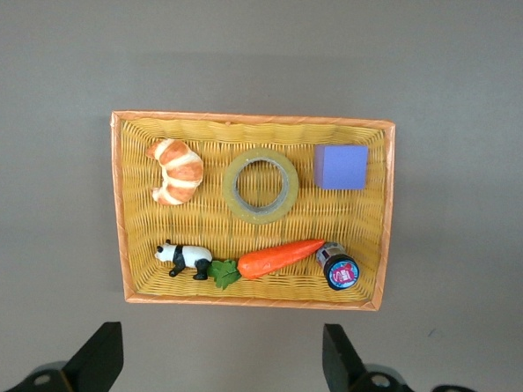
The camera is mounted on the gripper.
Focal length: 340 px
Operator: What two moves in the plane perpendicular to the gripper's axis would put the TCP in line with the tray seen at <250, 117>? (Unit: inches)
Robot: right: 0.7 inches, then up: 6.6 inches
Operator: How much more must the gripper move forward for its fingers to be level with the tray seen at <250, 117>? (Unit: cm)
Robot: 32.1 centimeters
